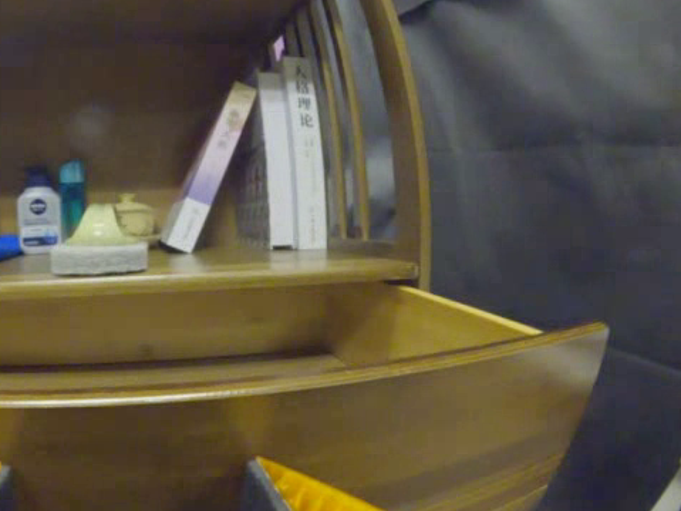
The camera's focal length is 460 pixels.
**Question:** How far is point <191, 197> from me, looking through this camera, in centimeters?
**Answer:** Point <191, 197> sits about 49.4 cm away.

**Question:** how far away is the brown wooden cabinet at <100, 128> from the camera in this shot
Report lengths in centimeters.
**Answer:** It's roughly 57.2 cm from the lens.

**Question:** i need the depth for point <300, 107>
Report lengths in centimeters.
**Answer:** 53.1 cm.

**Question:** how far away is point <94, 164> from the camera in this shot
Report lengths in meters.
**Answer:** 0.572 m.

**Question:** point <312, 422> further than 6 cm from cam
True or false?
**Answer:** true

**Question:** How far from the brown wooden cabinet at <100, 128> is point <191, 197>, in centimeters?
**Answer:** 22.9 cm

